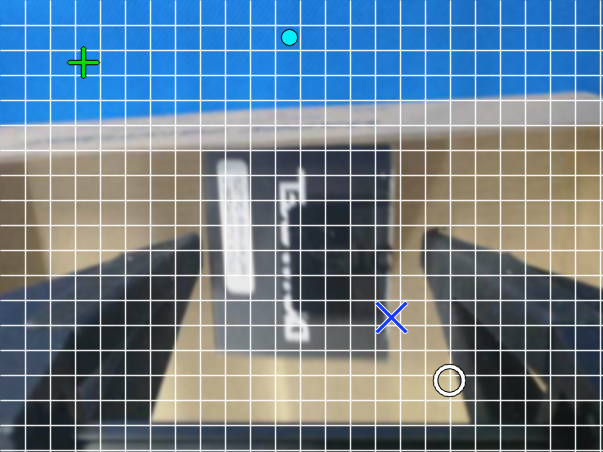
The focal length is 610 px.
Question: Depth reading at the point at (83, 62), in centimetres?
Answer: 20.2 cm, roughly.

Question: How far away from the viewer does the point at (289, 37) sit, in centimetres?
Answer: Looks like 19.2 cm.

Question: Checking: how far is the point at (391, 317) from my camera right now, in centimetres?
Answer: It's about 21.7 cm away.

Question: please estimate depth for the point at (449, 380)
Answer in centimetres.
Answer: About 22.2 cm.

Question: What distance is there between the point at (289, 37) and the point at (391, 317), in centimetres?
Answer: Straight line: 10.1 cm.

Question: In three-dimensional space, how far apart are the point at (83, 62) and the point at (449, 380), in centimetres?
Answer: I'd say 16.9 cm.

